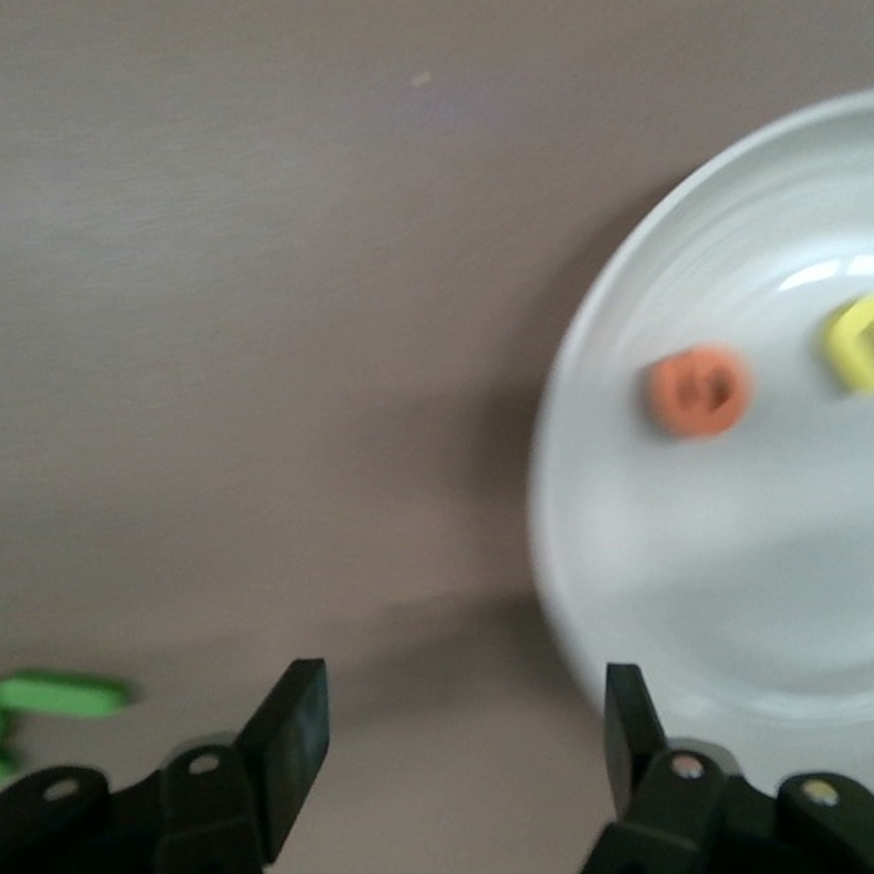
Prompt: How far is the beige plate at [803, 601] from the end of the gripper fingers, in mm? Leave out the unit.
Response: 115

